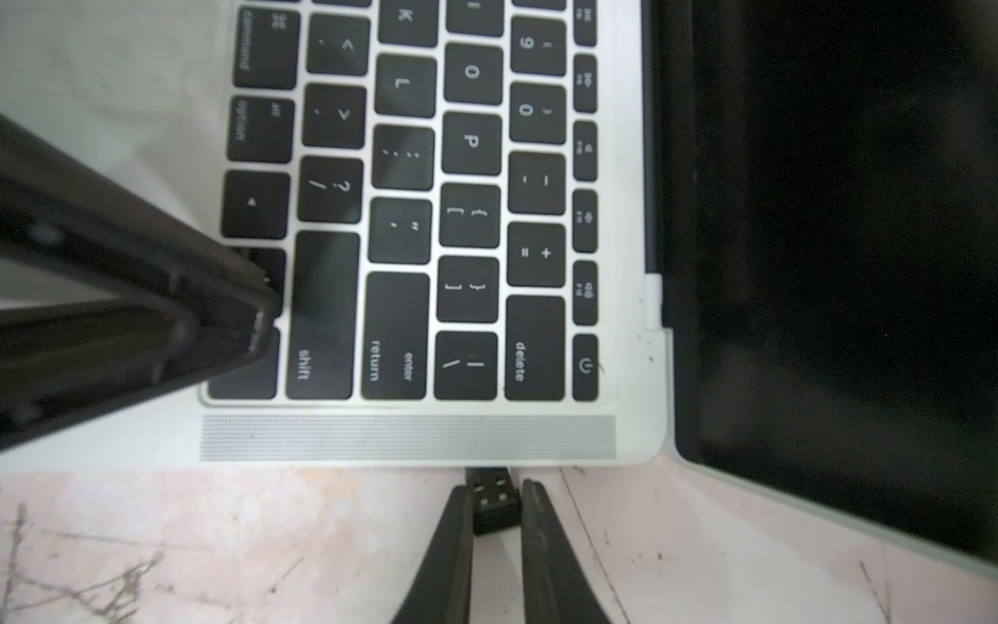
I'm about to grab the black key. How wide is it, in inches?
Roughly 0.6 in
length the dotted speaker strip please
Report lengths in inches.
Roughly 4.1 in
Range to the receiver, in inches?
Roughly 3.7 in
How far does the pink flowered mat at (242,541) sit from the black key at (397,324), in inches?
Roughly 2.6 in
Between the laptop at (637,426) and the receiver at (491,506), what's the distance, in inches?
Roughly 1.7 in
